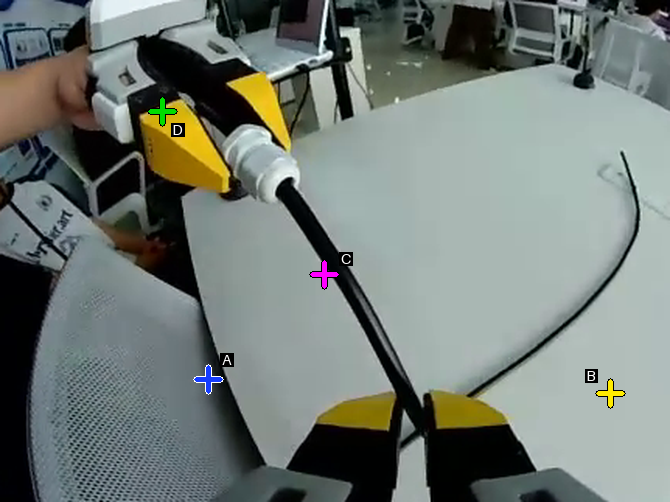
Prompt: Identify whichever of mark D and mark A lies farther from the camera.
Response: Mark A

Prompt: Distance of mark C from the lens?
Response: 36.7cm

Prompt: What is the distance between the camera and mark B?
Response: 19.3cm

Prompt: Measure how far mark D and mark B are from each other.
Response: 36.6cm

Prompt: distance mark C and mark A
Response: 17.4cm

